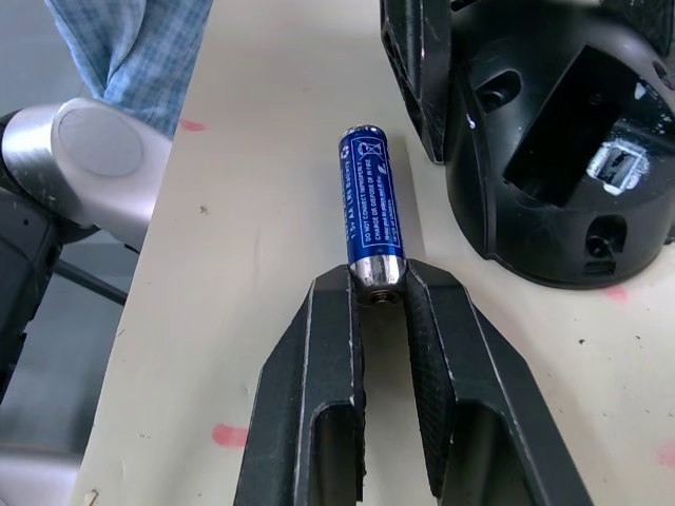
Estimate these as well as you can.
what depth is pixel (254, 263) at
[mm] A rough figure will do. Just the number.
104
distance camera pixel (517, 188)
[mm] A rough figure will do. Just the number.
92
Compare the depth of pixel (469, 158) and pixel (58, 186). Which is farther?
pixel (58, 186)
